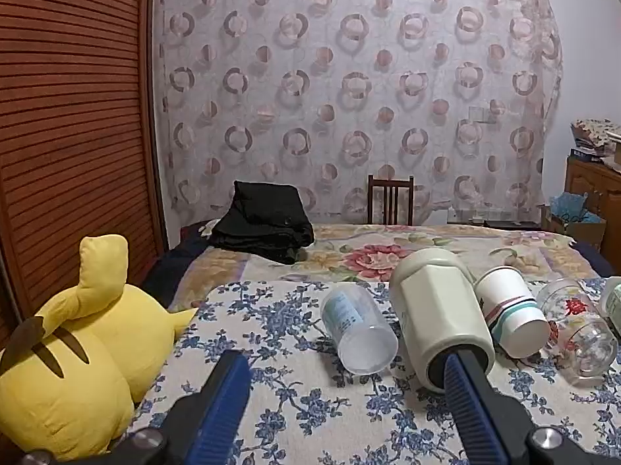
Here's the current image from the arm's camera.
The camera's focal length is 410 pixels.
Operator: How far should the jaws open to grab the frosted plastic cup located at column 361, row 335?
Robot: For the frosted plastic cup located at column 361, row 335, the width is 5.1 cm.
Operator: What's the depth to the frosted plastic cup located at column 361, row 335?
Robot: The z-distance from the camera to the frosted plastic cup located at column 361, row 335 is 35.2 cm.
Operator: i need the depth for the yellow plush toy located at column 68, row 377
Robot: The camera sees the yellow plush toy located at column 68, row 377 at a depth of 46.6 cm.
Operator: What distance separates the frosted plastic cup located at column 361, row 335 from the wooden wardrobe located at column 17, row 154?
Robot: The Euclidean distance from the frosted plastic cup located at column 361, row 335 to the wooden wardrobe located at column 17, row 154 measures 74.9 cm.
